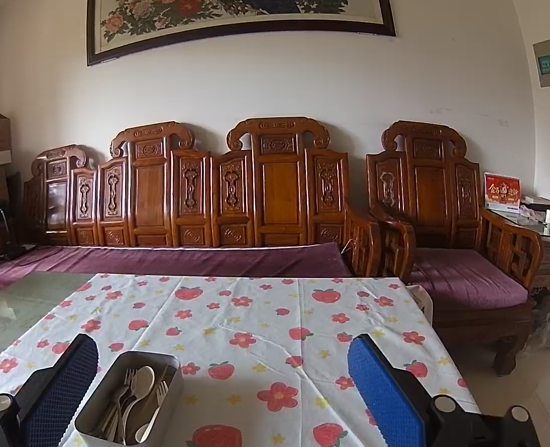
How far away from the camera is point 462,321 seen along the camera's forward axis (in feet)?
3.103

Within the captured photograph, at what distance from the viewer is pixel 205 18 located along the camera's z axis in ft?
4.670

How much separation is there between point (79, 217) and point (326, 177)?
146.8 cm

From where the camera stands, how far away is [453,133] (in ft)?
4.807

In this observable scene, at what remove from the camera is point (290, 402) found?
0.452m

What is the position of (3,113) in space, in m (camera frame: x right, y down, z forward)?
(-2.009, -0.935, 1.581)

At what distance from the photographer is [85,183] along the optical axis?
1.627 meters

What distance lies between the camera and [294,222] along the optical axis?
155.1 cm

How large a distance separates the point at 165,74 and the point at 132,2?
58.6cm

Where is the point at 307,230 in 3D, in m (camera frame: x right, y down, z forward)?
(0.164, 0.034, 1.547)

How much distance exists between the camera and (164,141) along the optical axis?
157.1 cm

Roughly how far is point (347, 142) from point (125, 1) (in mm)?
1582

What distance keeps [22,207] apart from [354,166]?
2184 mm

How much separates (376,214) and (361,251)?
223mm

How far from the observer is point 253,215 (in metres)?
1.562

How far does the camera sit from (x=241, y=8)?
1402 mm

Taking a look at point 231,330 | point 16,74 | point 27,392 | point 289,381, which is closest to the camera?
point 27,392

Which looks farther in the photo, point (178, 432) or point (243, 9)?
point (243, 9)

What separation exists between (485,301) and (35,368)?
1388 mm

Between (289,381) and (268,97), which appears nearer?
(289,381)

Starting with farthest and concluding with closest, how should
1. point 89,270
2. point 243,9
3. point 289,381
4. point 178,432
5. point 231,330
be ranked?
point 243,9 > point 89,270 > point 231,330 > point 289,381 > point 178,432

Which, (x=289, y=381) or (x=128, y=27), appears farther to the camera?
(x=128, y=27)

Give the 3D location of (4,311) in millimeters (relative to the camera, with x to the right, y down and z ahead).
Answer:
(-822, 259, 652)
